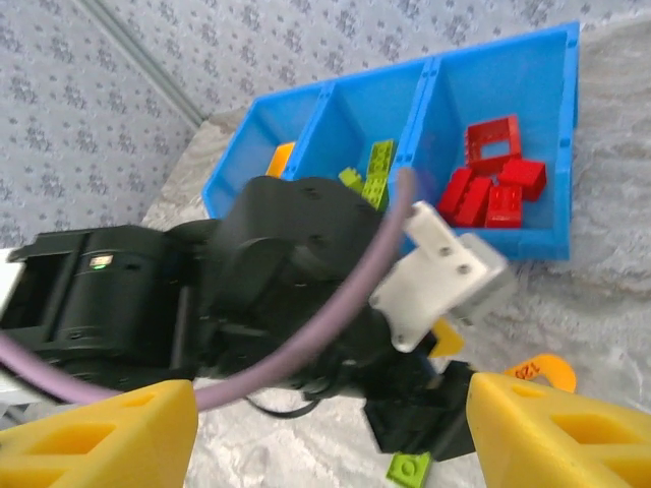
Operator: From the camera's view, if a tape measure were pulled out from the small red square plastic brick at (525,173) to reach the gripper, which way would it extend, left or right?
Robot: Left.
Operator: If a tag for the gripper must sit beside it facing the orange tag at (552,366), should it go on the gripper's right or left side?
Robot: Right.
